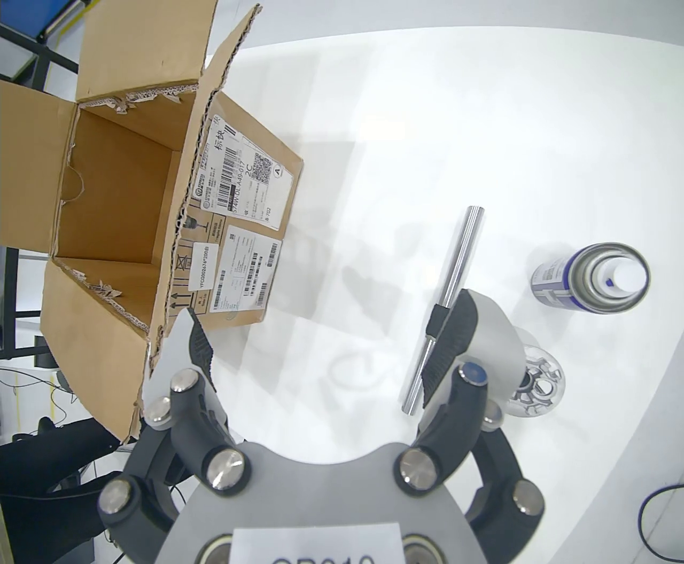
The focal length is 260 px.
How much farther off is the surface at (280, 320) than the metal rod near (453, 272) in centimetres? 10.5
How much farther off is the surface at (61, 185) than the surface at (428, 351) in centimetres? 6.4
How much farther off is the surface at (329, 263) than the surface at (539, 252) in centimetres? 10.3
What's the distance to the surface at (422, 280) from the camera position in centimetres? 28.2
